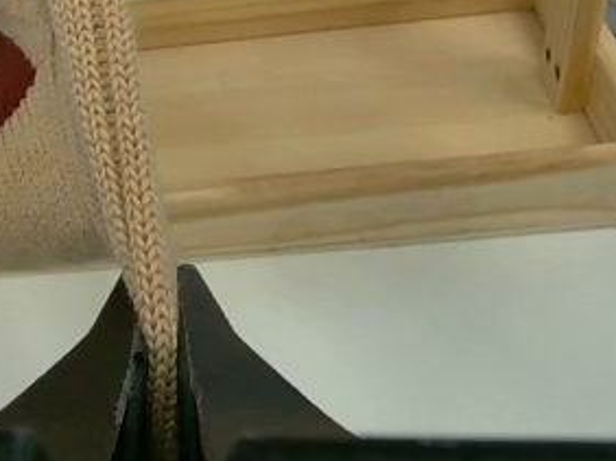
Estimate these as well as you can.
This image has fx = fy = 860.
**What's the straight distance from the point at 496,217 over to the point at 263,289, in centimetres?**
13.8 centimetres.

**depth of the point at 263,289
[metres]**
0.495 metres.

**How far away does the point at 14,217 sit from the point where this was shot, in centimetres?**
15.1 centimetres.

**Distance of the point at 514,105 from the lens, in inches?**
23.2 inches.

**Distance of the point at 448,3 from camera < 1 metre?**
Yep.

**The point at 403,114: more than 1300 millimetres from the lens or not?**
Nope.

